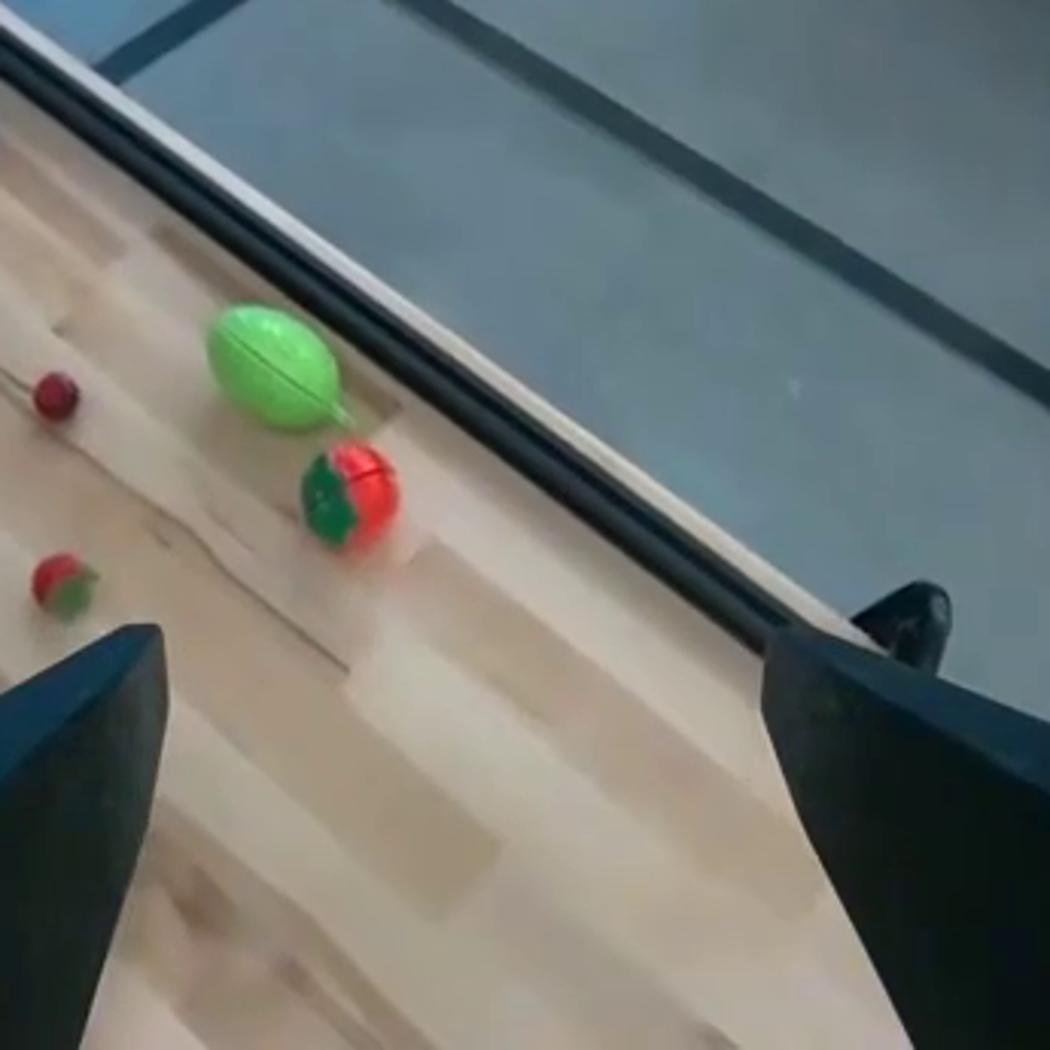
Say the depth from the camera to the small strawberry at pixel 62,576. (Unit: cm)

42.4 centimeters

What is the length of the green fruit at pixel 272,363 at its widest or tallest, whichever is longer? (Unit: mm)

74 millimeters

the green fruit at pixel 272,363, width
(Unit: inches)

1.8 inches

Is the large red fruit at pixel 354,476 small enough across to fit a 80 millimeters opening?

Yes

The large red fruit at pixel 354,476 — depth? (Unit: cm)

43.2 centimeters

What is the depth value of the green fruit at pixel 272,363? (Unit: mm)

458 millimeters

